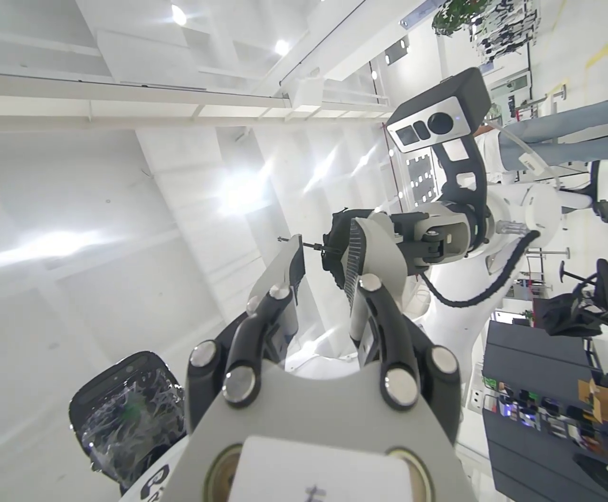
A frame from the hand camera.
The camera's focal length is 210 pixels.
**Question:** What's the depth to point column 335, row 38? Round it.
**Answer:** Approximately 4.6m

**Question:** So how far away from us is point column 362, row 44 in this picture? Round it.
**Answer:** Approximately 4.4m

**Question:** From this vantage point, how far off is point column 252, row 188? Round it.
**Answer:** Approximately 5.3m

**Question:** Point column 206, row 236 — depth? Round it.
**Answer:** Approximately 4.8m

**Question:** how far is point column 362, row 44 from point column 275, row 158 in real life
Round it.
**Answer:** Approximately 3.0m

**Question:** please estimate depth for point column 275, row 158
Round it.
**Answer:** Approximately 5.4m

**Question:** How far do you reckon point column 335, row 38 is from point column 303, row 42? Round it.
**Answer:** Approximately 0.8m

**Question:** I want to know how far point column 285, row 25 is from the camera. Round it.
**Answer:** Approximately 4.8m

